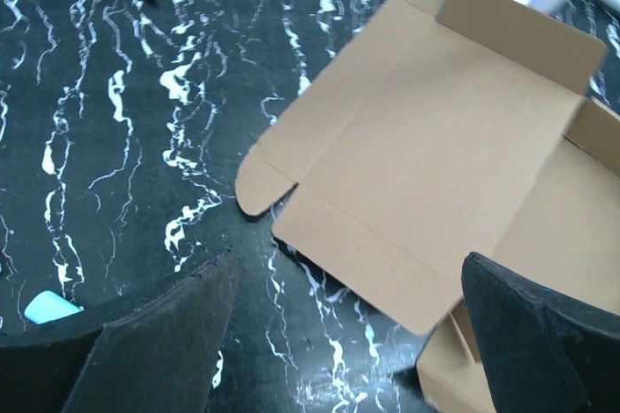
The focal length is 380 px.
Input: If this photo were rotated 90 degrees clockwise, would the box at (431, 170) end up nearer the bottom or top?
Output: bottom
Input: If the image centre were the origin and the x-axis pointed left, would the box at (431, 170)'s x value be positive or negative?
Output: negative
